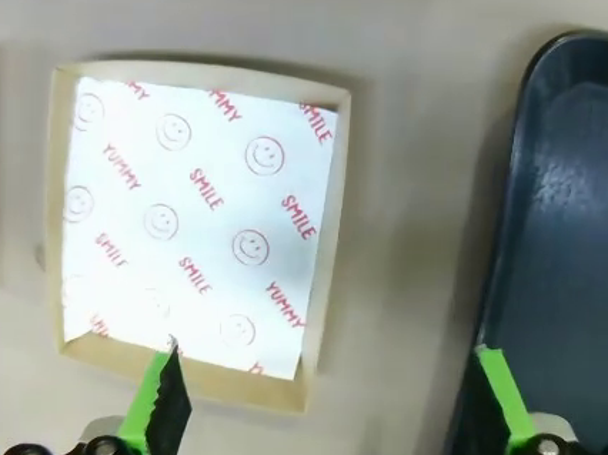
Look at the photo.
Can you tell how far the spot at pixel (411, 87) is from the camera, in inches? 8.3 in
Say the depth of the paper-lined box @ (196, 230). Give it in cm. 24.4 cm
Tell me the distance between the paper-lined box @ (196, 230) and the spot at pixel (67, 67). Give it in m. 0.098 m
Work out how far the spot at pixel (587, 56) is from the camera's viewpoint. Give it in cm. 17.7 cm
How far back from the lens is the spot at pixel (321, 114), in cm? 21.9 cm
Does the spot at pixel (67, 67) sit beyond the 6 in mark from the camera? Yep
